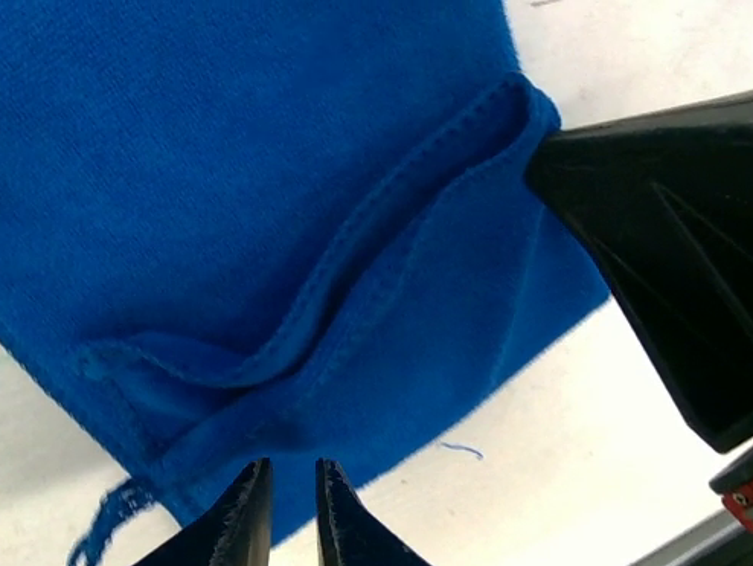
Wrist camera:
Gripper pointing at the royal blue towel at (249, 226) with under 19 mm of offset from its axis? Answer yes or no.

no

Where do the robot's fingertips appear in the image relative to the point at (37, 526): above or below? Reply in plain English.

In the image, the robot's fingertips are above the point at (37, 526).

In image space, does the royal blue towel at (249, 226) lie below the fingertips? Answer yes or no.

No.

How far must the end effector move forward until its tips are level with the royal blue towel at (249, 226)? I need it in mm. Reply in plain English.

The royal blue towel at (249, 226) lies ahead of the gripper tips, along the gripper axis, by 44 mm.

